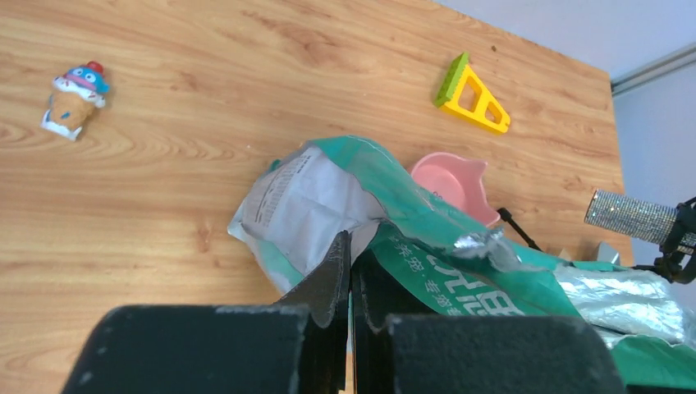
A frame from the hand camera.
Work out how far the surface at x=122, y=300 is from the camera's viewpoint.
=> 34.2cm
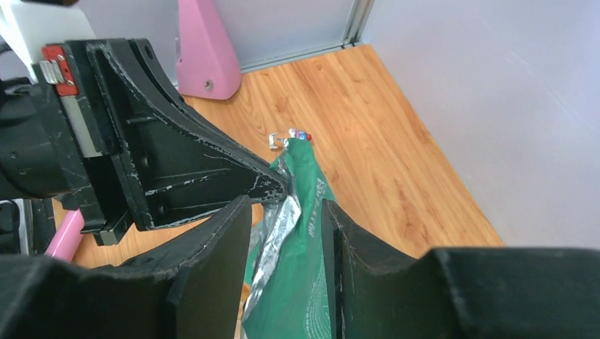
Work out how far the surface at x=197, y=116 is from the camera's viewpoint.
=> 18.2cm
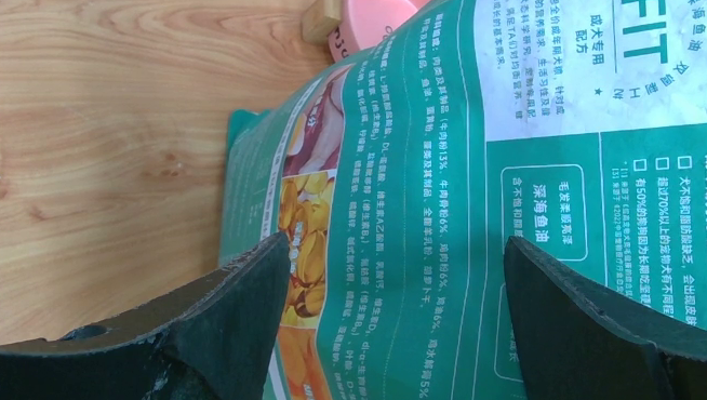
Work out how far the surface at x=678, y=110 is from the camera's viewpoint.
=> 11.1cm
